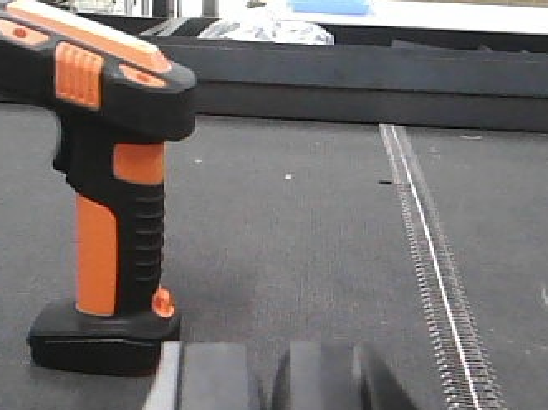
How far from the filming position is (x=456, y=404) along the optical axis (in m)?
0.42

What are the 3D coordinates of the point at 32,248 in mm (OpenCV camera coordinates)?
(-167, 31, 572)

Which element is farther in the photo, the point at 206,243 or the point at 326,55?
the point at 326,55

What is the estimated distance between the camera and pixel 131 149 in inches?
15.60

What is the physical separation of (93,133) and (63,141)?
0.066 ft

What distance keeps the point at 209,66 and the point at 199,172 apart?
0.22 m

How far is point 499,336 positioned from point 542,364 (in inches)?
1.28

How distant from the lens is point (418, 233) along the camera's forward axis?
0.63 m

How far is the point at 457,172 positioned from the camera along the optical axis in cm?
76.7

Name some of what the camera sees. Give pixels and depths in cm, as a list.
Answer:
- scanner gun (98, 184): 40.2 cm

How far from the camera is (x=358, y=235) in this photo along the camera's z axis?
2.031 feet

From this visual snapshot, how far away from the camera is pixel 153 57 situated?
0.39 metres

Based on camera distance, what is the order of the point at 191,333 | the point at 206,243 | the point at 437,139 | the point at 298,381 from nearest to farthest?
the point at 298,381 → the point at 191,333 → the point at 206,243 → the point at 437,139

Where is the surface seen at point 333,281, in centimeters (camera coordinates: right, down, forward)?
(3.9, 5.1, 54.3)

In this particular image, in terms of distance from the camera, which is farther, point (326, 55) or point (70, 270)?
point (326, 55)

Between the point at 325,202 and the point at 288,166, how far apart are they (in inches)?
3.94

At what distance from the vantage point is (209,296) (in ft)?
1.69

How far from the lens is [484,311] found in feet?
1.67
